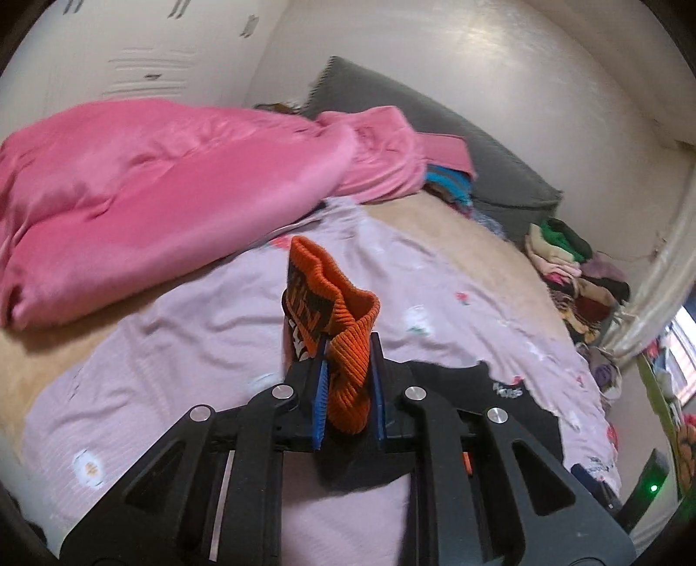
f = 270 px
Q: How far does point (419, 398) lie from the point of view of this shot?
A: I'd say 7.0 centimetres.
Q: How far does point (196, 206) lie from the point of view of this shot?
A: I'd say 33.7 centimetres.
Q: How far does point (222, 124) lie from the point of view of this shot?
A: I'd say 57.2 centimetres.
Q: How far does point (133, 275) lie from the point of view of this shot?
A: I'd say 23.7 centimetres.
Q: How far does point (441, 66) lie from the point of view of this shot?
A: I'd say 158.3 centimetres.
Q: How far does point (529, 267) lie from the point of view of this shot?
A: I'd say 149.8 centimetres.
